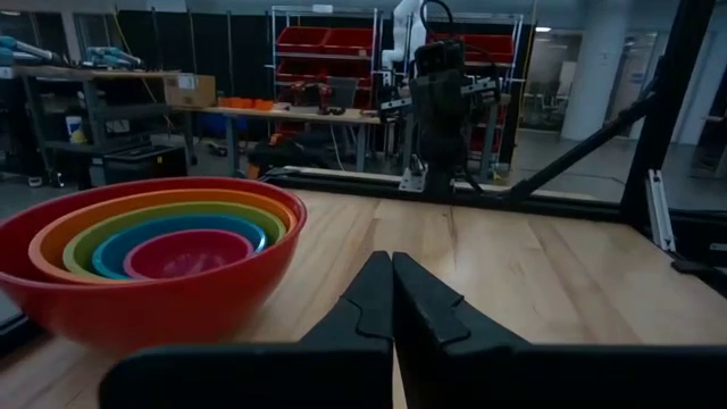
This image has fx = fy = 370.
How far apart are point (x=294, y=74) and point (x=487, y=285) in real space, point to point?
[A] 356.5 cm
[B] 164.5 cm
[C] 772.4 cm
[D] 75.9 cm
[A]
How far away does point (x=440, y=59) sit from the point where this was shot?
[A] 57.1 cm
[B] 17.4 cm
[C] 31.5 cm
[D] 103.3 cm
[A]
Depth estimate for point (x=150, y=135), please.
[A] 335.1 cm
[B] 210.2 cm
[A]
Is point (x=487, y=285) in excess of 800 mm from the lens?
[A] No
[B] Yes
[A]
